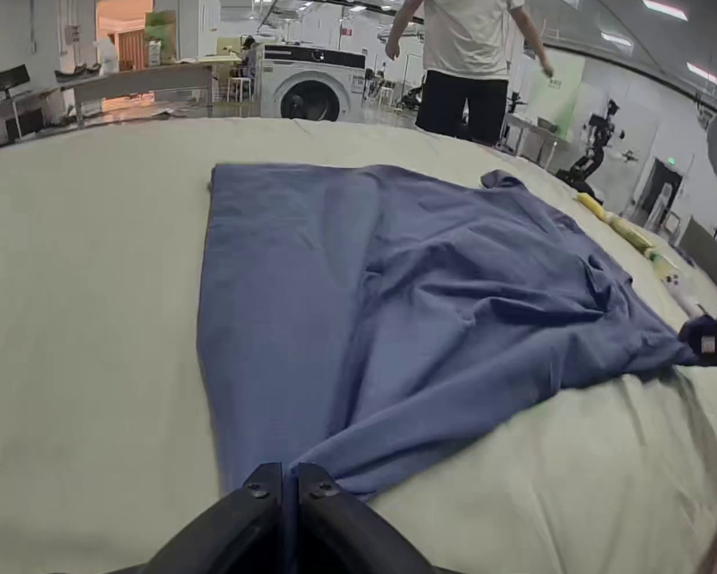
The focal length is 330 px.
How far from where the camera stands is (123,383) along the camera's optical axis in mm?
141

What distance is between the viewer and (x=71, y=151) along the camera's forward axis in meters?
0.454

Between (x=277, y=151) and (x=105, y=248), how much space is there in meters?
0.359

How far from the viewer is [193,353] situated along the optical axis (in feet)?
0.558

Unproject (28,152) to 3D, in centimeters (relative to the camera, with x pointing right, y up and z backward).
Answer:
(-74.5, 36.4, -46.1)

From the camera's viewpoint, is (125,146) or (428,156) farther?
(428,156)

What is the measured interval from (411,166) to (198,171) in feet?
1.226

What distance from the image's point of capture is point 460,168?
0.684 meters

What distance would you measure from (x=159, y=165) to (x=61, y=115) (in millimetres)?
6158

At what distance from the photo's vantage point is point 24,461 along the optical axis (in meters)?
0.084

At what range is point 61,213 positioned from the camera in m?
0.258

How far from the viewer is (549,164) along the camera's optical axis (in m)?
4.706

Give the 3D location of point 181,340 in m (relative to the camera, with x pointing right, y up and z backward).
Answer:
(-0.106, -0.031, -0.175)

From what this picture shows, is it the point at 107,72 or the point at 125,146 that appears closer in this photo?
the point at 125,146

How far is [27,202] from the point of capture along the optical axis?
10.54 inches

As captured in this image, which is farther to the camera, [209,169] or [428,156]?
[428,156]

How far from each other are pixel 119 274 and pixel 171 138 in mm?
480

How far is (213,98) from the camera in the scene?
1.539 meters

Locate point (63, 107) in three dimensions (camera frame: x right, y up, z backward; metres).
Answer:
(-4.647, 3.319, -3.447)

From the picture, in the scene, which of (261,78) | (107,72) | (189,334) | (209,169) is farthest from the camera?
(261,78)

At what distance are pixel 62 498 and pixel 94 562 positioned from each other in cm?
3.6

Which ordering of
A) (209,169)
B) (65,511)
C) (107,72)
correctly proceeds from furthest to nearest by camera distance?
(107,72) → (209,169) → (65,511)

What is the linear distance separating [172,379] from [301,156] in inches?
17.70
